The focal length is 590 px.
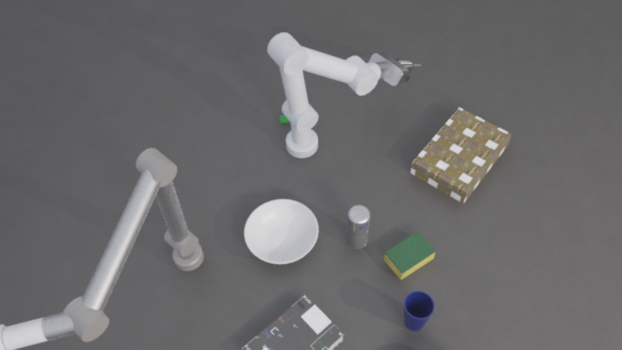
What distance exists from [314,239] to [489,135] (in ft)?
1.908

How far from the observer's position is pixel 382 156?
1686mm

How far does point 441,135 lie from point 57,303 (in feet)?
3.585

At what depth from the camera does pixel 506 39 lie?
76.85 inches

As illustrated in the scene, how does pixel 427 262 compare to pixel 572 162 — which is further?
pixel 572 162

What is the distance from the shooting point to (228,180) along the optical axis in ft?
5.425

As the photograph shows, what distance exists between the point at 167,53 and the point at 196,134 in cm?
37.3

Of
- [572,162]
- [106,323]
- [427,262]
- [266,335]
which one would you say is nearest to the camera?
[106,323]

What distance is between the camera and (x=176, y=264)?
1.478m

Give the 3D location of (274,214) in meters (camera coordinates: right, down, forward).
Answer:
(-0.096, 0.103, 1.559)

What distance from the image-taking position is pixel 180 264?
1.469 metres

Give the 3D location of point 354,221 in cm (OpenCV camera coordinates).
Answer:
(10.3, 11.2, 141.1)

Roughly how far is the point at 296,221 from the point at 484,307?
0.514 meters

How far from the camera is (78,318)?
41.64 inches

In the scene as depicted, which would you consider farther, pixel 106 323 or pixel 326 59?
pixel 326 59

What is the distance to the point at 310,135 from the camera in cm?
167.0

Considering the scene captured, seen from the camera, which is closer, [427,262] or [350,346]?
[350,346]

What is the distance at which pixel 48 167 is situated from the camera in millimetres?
1699

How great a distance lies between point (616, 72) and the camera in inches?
72.81

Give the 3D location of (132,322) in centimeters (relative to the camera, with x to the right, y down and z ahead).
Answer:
(-42.7, 35.4, 141.8)

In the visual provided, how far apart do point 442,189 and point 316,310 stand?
0.491m

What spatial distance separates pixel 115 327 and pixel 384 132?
35.40 inches

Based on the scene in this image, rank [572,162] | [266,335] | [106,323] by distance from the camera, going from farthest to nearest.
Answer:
1. [572,162]
2. [266,335]
3. [106,323]
